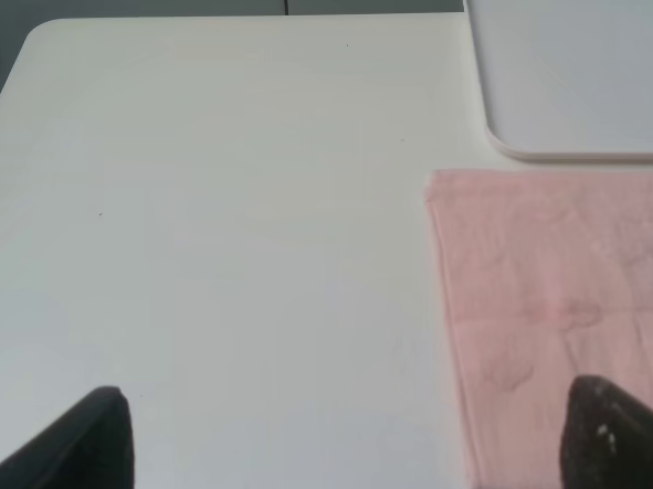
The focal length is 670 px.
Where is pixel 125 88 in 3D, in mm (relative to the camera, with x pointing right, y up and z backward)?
(-168, 131, -562)

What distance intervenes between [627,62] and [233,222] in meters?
0.371

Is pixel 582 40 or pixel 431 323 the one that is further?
pixel 582 40

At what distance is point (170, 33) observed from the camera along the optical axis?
611 mm

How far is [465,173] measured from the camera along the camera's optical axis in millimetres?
507

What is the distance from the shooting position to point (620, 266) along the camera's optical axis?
0.456m

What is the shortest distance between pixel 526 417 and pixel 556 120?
25.9 centimetres

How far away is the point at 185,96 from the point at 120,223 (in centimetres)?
14.1

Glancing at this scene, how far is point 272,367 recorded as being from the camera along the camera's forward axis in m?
0.403

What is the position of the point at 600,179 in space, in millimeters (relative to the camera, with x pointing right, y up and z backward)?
(203, 49, -507)

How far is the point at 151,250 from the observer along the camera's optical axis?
1.498 ft

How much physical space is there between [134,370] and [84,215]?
0.133 metres

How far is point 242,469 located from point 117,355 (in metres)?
0.105

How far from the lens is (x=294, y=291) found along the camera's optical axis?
438mm

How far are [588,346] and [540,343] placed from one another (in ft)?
0.093

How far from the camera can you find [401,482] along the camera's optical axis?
1.193 ft

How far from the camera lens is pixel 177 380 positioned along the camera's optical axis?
0.396 metres

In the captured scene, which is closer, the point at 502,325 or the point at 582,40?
the point at 502,325

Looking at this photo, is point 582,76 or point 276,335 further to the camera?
point 582,76

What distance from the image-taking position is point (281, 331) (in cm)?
41.9

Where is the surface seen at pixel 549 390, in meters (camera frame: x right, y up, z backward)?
(0.130, -0.085, -0.399)
